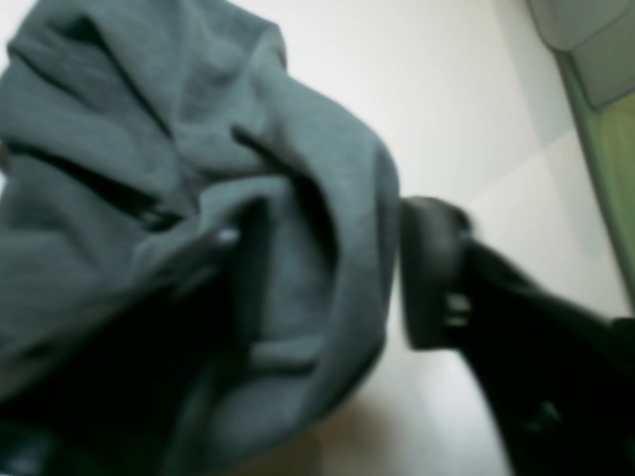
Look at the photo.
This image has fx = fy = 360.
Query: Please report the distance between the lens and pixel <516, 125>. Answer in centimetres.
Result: The distance from the camera to pixel <516, 125> is 41.7 cm.
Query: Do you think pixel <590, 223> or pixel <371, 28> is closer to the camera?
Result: Between pixel <590, 223> and pixel <371, 28>, the one more in the foreground is pixel <371, 28>.
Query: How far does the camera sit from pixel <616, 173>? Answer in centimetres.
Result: Pixel <616, 173> is at a depth of 48.6 cm.
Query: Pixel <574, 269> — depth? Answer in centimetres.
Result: The camera is separated from pixel <574, 269> by 38.2 cm.
